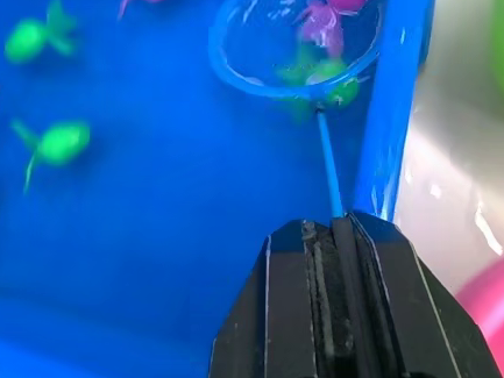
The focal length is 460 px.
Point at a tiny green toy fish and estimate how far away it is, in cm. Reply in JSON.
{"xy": [30, 34], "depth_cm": 20.9}
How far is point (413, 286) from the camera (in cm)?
6.5
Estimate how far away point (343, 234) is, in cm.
8.0
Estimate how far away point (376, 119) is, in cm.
12.0
